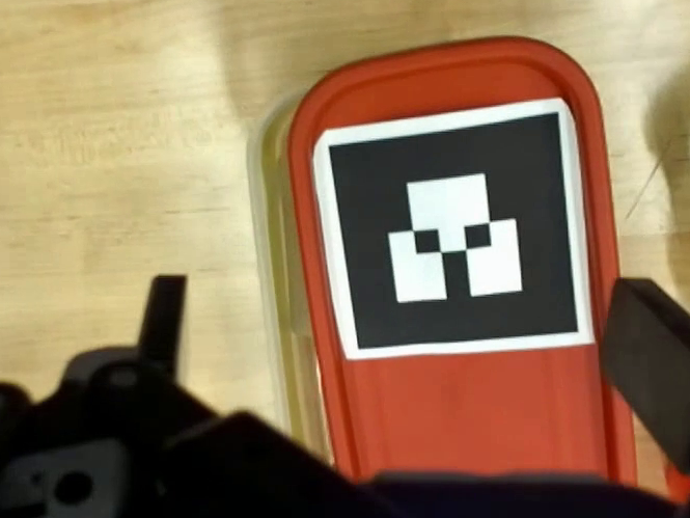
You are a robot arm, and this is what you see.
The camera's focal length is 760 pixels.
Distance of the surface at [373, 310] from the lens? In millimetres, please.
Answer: 315 mm.
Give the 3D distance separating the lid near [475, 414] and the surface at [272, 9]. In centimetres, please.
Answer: 20.2 cm.
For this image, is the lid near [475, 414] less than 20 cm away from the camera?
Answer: No.
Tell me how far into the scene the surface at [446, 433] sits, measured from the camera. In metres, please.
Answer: 0.328 m.
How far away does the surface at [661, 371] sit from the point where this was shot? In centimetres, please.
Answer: 14.7 cm.
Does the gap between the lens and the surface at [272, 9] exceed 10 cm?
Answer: Yes.
